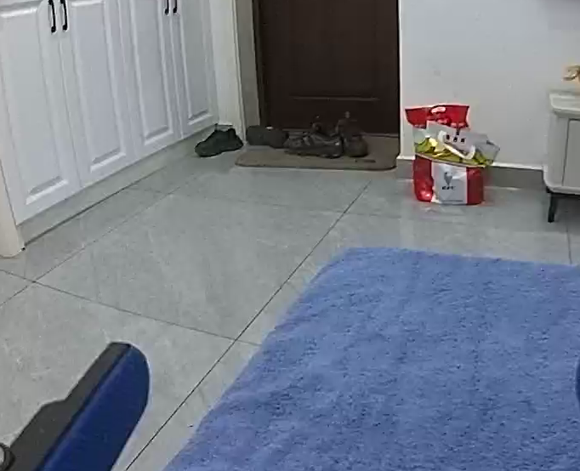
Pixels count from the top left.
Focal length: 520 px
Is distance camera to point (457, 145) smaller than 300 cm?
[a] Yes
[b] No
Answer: [a] Yes
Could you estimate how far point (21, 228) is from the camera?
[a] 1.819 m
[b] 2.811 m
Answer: [a] 1.819 m
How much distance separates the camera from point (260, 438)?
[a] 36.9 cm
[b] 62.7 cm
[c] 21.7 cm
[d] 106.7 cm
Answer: [a] 36.9 cm
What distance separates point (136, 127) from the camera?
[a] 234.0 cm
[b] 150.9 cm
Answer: [a] 234.0 cm
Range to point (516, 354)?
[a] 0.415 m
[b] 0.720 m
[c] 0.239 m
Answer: [a] 0.415 m
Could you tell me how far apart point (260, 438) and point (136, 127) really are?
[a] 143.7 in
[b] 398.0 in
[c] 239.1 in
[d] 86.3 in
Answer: [d] 86.3 in
